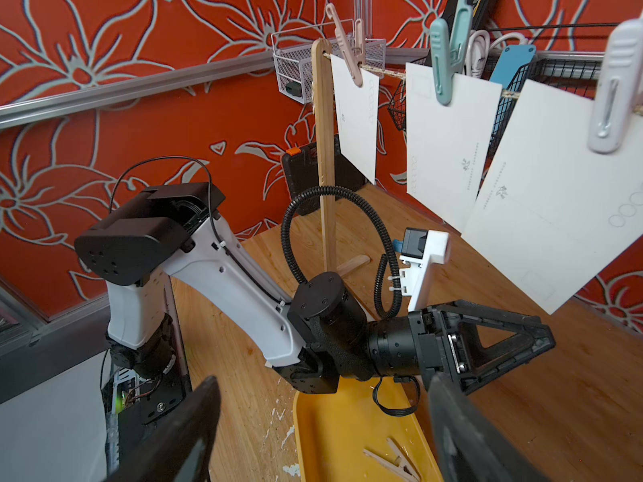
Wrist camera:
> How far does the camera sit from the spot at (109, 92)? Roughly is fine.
55 cm
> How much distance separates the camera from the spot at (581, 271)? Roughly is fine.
18 cm
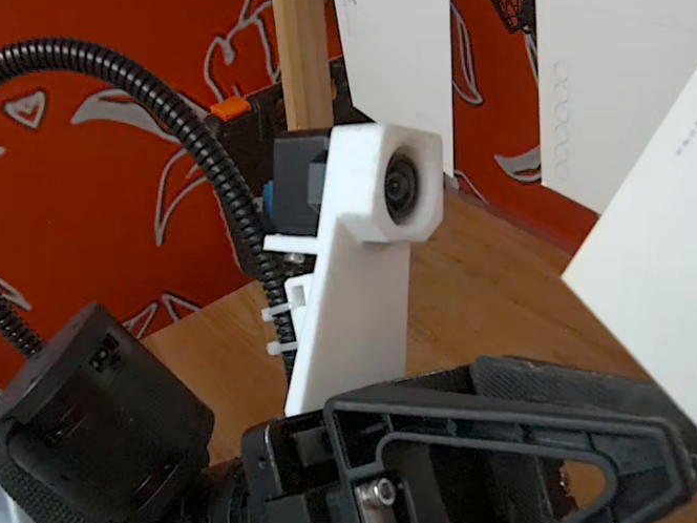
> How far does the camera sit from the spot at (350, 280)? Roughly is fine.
22 cm
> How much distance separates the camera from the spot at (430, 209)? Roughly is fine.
22 cm
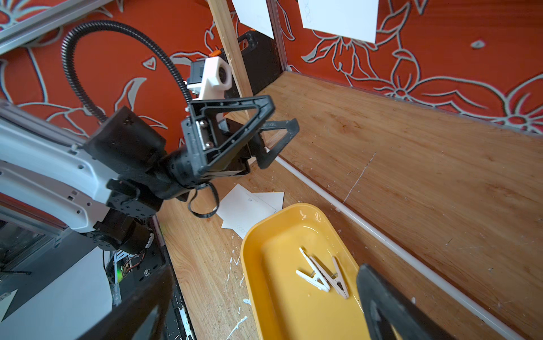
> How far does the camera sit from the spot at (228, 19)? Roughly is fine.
32 cm
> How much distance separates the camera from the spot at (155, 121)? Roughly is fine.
68 cm
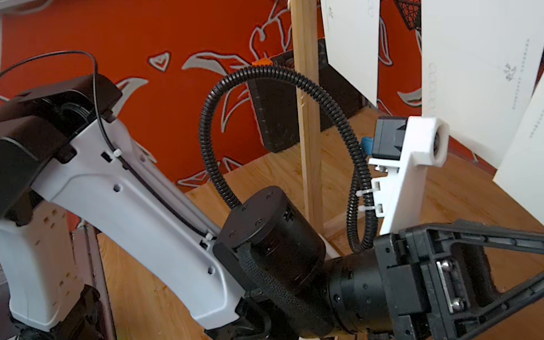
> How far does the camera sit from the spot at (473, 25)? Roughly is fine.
23 cm
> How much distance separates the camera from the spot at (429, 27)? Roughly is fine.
27 cm
